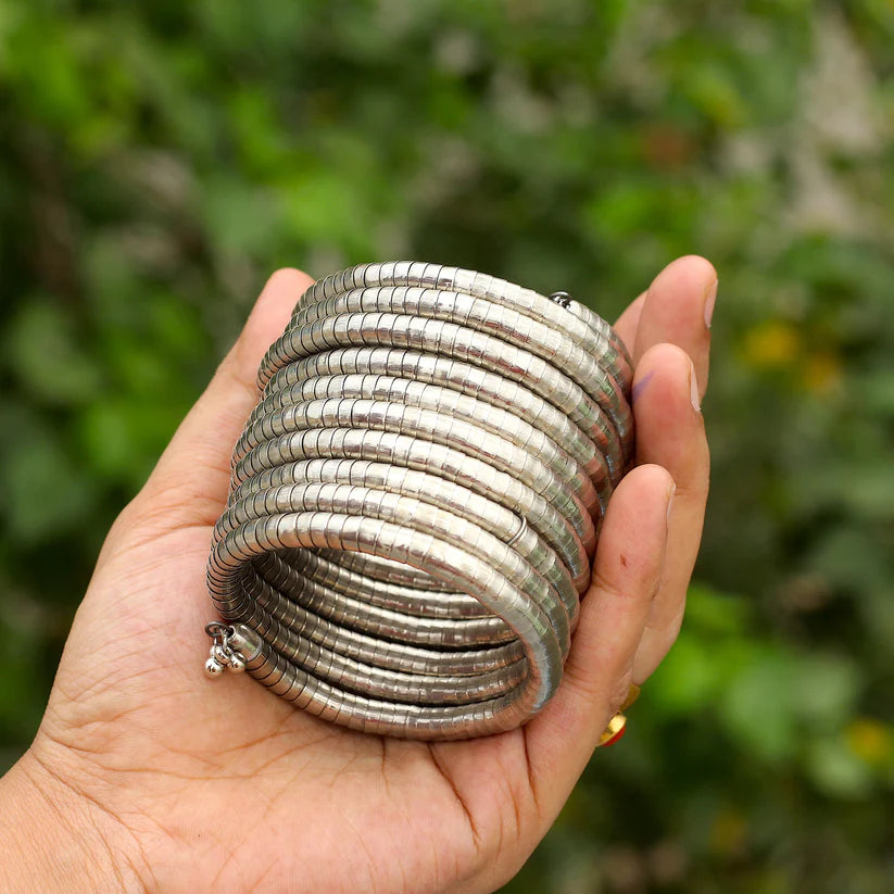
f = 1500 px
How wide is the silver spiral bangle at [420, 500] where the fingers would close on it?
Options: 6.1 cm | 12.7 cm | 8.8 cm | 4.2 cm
6.1 cm
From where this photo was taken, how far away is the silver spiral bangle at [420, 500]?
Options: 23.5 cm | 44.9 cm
23.5 cm
